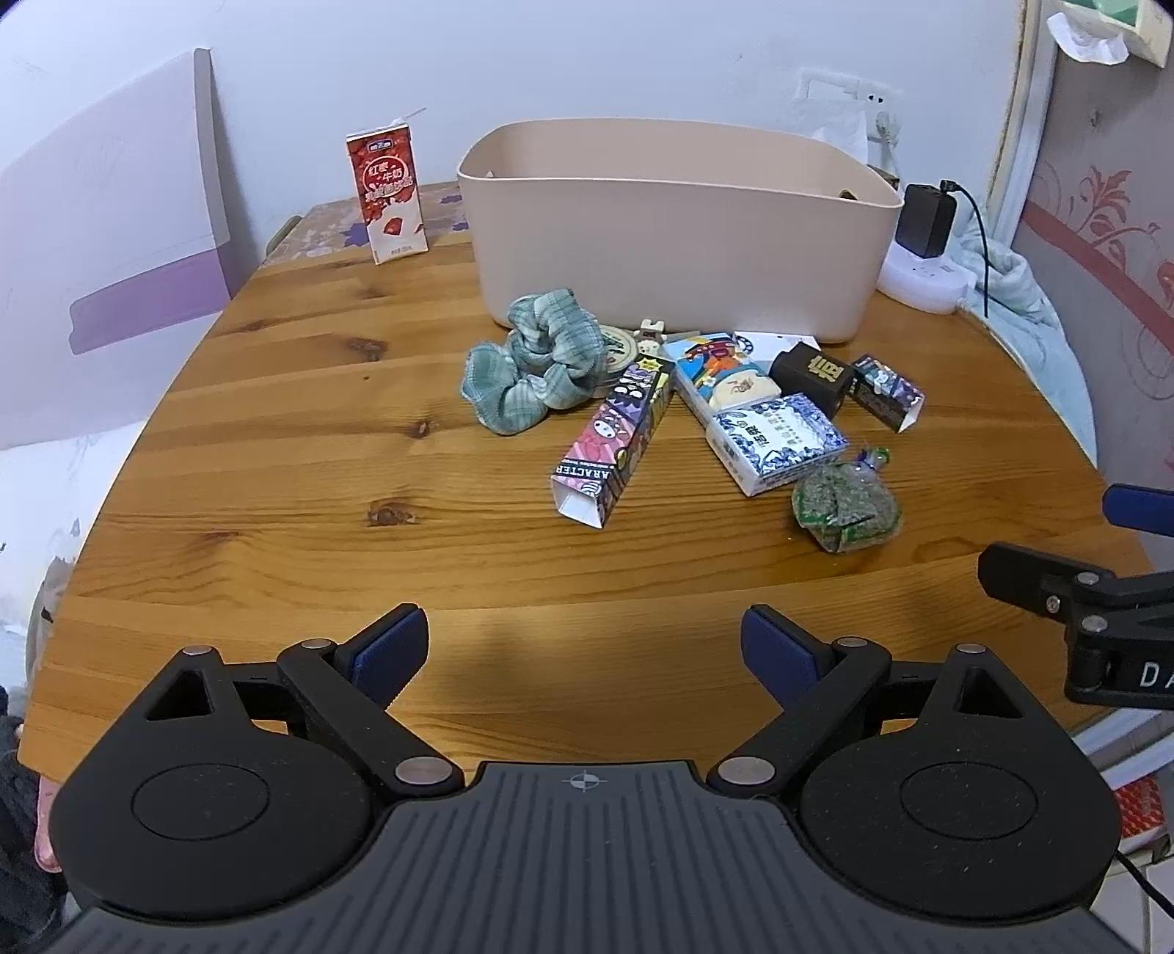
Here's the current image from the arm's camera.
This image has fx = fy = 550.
### Which border of the frame, left or right, lies furthest from the blue-and-white patterned box at <772, 442>?
left

### If the blue-and-white patterned box at <772, 442> were pushed directly away from the centre of the photo, which way would it move in the image, right or left?
right

